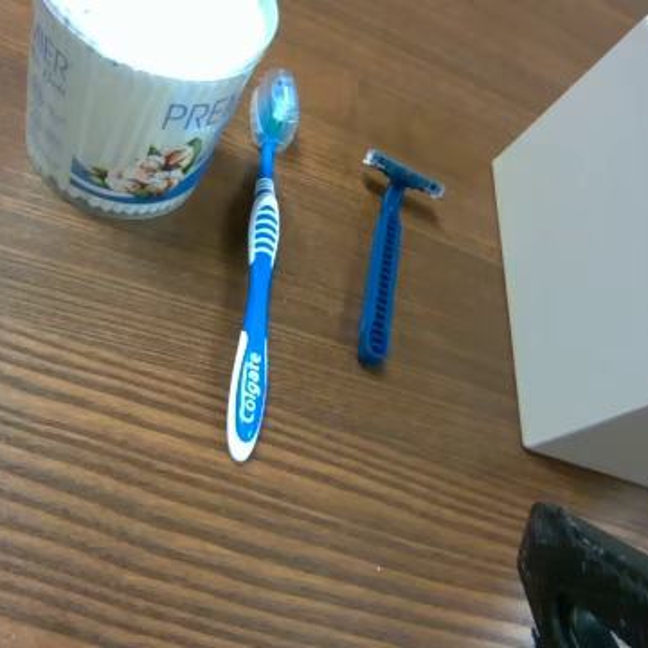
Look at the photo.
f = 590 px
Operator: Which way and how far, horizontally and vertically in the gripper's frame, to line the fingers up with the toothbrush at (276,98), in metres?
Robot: right: 0.015 and up: 0.048
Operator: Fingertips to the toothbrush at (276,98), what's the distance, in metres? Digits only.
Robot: 0.226
